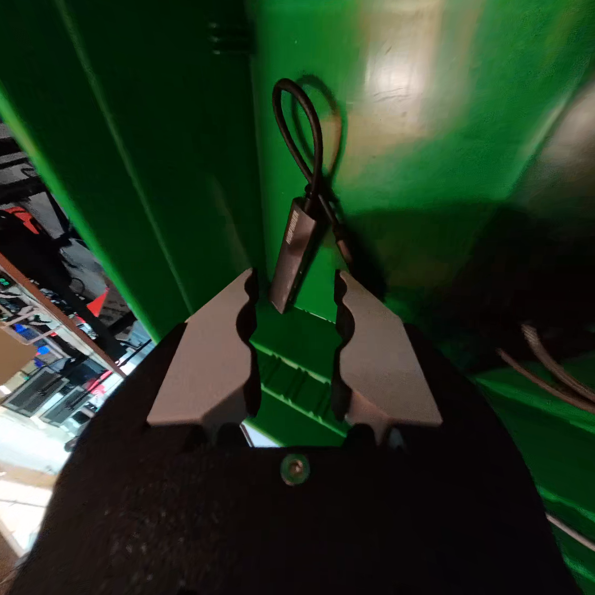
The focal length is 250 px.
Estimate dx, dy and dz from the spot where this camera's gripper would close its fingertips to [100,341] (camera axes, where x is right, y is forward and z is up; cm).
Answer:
(-125.3, 143.9, -29.8)

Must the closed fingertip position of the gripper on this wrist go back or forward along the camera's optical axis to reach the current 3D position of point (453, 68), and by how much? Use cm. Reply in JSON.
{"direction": "back", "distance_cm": 6.2}

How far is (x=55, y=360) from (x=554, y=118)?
5.736 metres

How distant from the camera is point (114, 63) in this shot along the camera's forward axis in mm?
82

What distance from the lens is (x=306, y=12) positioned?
0.101 metres

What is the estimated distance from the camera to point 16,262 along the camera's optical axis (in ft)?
3.575

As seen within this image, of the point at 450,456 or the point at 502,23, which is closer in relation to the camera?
the point at 450,456

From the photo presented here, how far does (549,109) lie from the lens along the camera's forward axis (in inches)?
3.37

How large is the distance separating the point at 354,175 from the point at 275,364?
13.9 cm

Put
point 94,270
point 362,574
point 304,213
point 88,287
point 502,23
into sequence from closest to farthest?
point 362,574 < point 502,23 < point 304,213 < point 94,270 < point 88,287

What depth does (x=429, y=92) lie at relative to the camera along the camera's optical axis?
0.321ft

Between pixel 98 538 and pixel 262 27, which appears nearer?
pixel 98 538

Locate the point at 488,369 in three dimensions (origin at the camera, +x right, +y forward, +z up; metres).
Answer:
(0.115, 0.150, -0.043)

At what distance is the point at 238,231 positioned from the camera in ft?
0.540

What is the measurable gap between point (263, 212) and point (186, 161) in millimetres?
67

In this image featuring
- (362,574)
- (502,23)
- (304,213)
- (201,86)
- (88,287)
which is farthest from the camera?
(88,287)

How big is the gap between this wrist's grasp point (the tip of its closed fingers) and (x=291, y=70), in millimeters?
98

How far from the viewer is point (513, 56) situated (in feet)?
0.271

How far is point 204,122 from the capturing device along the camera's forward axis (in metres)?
0.115

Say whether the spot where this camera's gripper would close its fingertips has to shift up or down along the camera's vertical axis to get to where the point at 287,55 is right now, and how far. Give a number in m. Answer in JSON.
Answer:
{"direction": "up", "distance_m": 0.096}

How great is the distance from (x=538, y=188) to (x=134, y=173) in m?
0.161

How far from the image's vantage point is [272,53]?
11.6 cm

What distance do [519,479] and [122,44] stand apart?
161 millimetres

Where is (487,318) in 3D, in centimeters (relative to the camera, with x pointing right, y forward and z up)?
(10.3, 13.6, -1.1)

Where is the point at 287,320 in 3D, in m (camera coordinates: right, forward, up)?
(-0.009, 0.218, -0.020)

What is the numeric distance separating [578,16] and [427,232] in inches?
2.99

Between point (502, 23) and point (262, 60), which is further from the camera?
point (262, 60)
